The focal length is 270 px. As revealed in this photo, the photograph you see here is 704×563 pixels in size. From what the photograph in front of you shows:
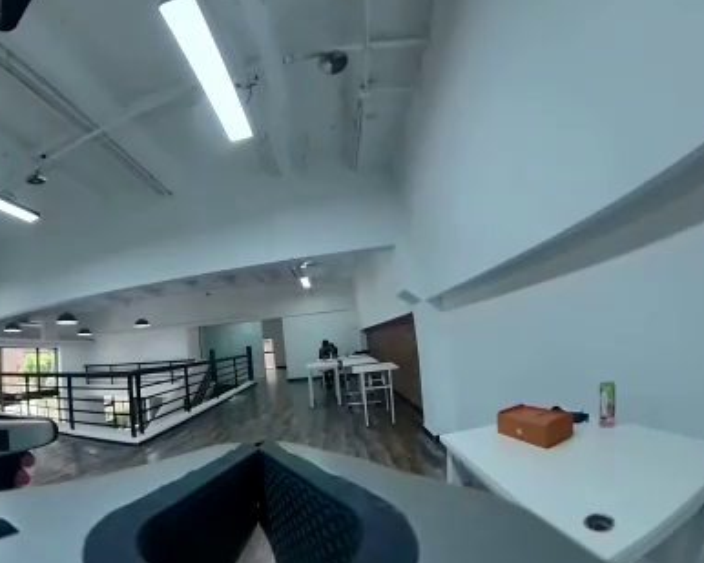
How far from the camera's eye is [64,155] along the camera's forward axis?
1932 millimetres

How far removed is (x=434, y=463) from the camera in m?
2.219

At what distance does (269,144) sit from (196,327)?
10.824ft

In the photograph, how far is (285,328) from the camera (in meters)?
5.452

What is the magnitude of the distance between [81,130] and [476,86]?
328.1 cm

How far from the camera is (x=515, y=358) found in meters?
1.761

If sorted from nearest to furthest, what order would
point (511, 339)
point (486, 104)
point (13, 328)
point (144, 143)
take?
point (486, 104) < point (511, 339) < point (144, 143) < point (13, 328)

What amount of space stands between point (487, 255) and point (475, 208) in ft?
1.011

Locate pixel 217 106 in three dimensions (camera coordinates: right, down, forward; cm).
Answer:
(-83.2, -124.4, 160.3)

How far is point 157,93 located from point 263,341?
14.665 ft

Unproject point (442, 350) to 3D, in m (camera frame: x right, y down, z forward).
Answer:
(0.943, 0.686, 2.878)

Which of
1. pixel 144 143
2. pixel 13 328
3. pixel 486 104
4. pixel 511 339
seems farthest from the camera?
pixel 13 328

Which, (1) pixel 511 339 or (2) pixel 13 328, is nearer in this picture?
(1) pixel 511 339

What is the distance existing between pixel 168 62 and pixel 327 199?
6.907 feet

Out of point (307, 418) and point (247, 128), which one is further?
point (307, 418)

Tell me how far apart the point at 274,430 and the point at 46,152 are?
15.190 feet

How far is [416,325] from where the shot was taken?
319.9 cm

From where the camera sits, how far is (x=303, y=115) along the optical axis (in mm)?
2546

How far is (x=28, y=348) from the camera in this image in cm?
278.7

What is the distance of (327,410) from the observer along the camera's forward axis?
14.194 feet

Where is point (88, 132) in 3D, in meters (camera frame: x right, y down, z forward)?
(-2.430, -1.619, 1.763)

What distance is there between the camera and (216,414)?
4146 millimetres

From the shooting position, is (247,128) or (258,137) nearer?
(247,128)
